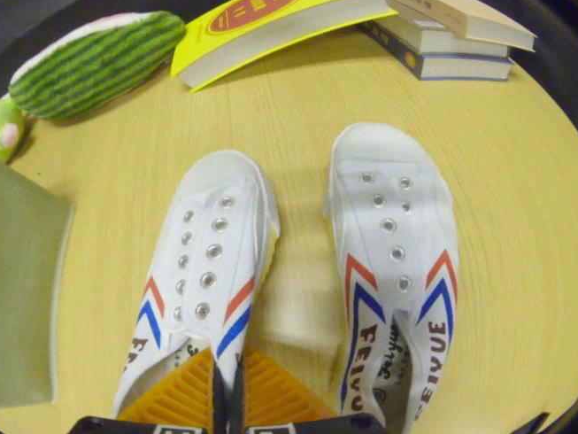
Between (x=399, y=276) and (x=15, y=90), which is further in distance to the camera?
(x=15, y=90)

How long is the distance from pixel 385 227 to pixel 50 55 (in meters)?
0.418

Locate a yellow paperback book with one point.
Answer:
(270, 21)

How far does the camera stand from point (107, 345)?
18.3 centimetres

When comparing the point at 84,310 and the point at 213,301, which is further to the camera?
the point at 84,310

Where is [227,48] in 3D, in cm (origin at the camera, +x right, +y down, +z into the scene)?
(-5.4, -21.6, 25.7)

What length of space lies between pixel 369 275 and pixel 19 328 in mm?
295

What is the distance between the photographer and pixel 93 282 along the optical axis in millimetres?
211

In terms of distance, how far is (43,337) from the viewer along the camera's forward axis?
0.176 meters

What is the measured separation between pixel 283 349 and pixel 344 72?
0.331 meters

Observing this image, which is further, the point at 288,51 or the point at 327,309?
the point at 288,51

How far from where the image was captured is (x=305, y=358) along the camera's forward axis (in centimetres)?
17.0

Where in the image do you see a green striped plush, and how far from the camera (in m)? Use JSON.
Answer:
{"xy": [97, 61], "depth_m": 0.236}

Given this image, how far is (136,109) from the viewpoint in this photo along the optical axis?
31.4 cm

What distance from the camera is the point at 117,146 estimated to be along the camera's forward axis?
283 millimetres

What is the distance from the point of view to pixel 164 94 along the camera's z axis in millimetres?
321

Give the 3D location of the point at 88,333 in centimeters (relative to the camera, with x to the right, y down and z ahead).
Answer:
(-17.6, 12.2, 18.9)

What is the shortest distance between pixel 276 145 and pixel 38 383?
1.205ft

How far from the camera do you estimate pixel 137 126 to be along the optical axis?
11.63 inches
